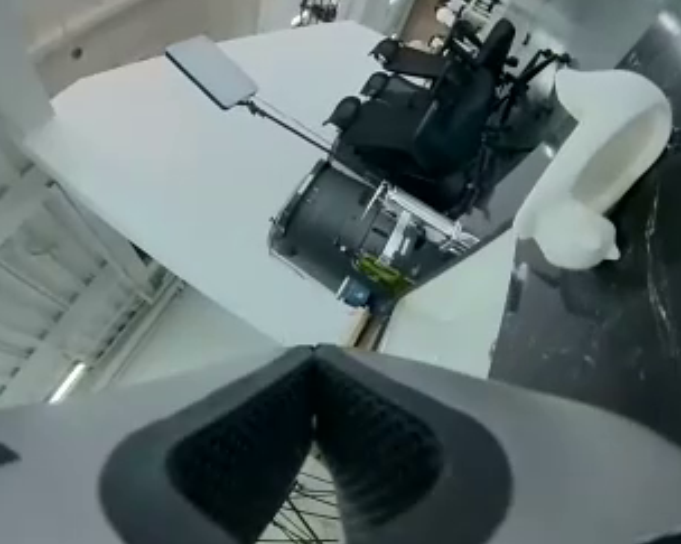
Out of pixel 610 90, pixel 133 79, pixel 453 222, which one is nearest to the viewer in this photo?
pixel 610 90

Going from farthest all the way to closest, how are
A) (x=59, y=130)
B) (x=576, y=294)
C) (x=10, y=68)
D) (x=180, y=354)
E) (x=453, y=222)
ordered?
(x=180, y=354)
(x=59, y=130)
(x=10, y=68)
(x=453, y=222)
(x=576, y=294)

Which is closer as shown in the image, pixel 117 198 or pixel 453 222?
pixel 453 222

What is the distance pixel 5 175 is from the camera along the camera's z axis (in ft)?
4.90

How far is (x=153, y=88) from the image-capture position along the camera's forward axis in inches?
93.51

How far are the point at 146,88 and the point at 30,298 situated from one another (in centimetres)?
218.7

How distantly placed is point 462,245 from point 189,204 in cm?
130.9

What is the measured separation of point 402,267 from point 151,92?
9.004 feet

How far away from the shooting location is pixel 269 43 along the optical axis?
3.02m

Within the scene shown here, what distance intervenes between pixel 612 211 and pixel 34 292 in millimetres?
3627

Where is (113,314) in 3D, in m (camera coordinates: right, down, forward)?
(-2.795, 0.661, 3.793)

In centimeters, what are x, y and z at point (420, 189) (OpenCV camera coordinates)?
(50.8, -50.6, 206.4)

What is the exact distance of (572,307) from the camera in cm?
27.4

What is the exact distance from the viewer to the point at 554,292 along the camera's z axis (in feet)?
1.01

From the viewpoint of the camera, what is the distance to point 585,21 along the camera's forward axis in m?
1.50

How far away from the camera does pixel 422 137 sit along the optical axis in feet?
5.53

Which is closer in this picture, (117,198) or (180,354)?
(117,198)

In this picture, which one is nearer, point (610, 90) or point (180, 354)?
point (610, 90)

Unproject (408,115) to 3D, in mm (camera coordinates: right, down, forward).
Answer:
(447, -961, 1941)

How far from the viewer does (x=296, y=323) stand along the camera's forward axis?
1.55 m

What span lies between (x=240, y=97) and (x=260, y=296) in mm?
918

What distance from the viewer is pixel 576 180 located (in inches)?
8.89

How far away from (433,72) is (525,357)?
84.79 inches
